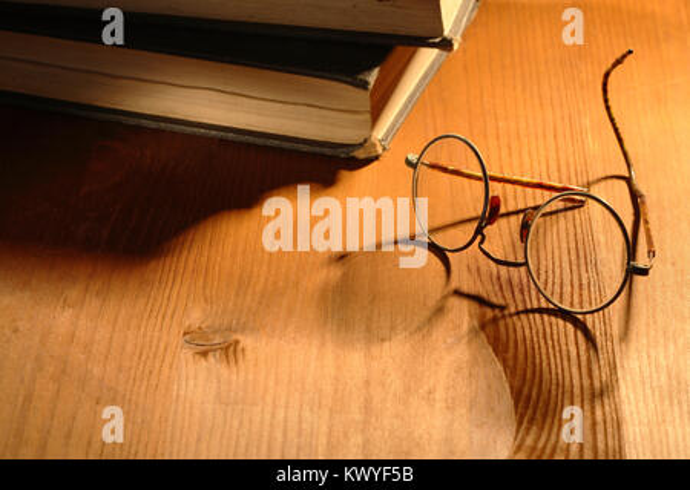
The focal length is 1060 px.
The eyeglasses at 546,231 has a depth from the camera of 44 cm.
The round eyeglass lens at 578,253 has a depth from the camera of 43 cm.
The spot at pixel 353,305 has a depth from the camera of 42 cm.
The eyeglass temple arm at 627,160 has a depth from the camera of 45 cm.
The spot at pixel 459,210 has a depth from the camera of 45 cm.
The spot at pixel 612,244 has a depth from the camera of 43 cm.
